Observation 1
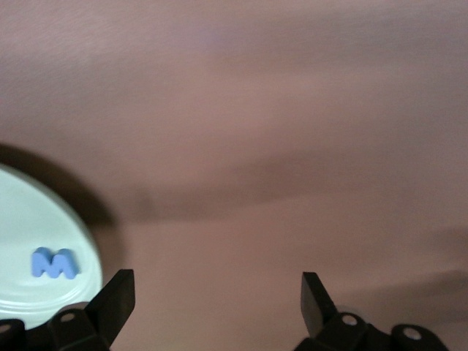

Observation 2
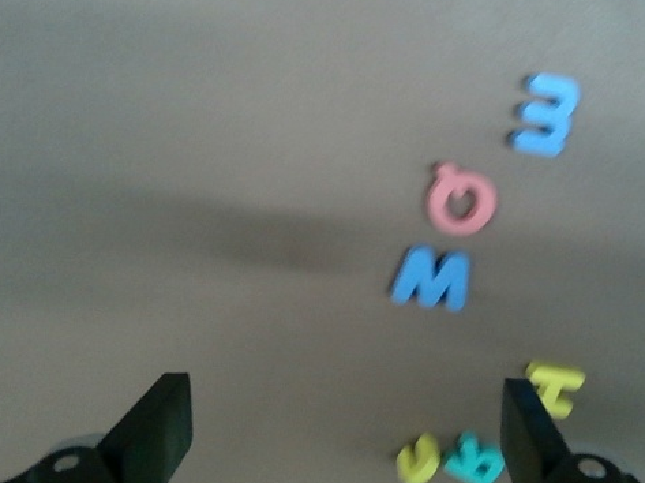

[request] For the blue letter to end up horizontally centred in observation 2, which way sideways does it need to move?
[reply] left
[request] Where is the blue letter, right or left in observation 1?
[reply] left
